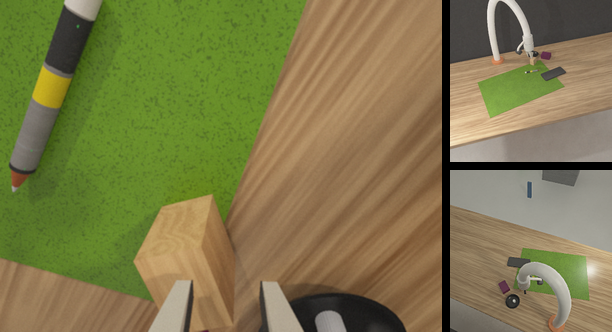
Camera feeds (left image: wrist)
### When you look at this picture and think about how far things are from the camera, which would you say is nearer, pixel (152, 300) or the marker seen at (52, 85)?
the marker seen at (52, 85)

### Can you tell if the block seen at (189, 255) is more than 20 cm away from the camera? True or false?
false

